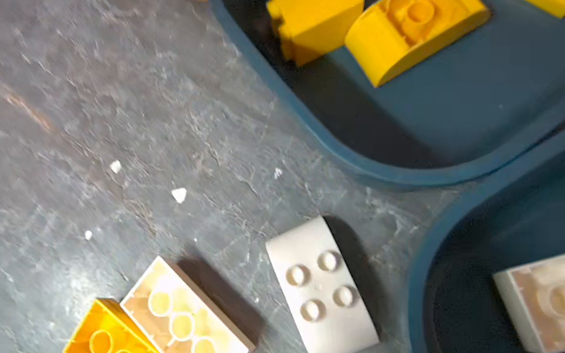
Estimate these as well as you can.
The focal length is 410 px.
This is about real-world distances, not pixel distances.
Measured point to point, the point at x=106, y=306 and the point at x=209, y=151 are 10.0 centimeters apart.
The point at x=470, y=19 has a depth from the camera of 22.4 centimeters.
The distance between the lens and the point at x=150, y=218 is 23.7 centimeters.
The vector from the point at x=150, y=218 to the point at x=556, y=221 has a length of 20.2 centimeters.
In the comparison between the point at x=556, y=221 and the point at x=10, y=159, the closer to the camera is the point at x=556, y=221.
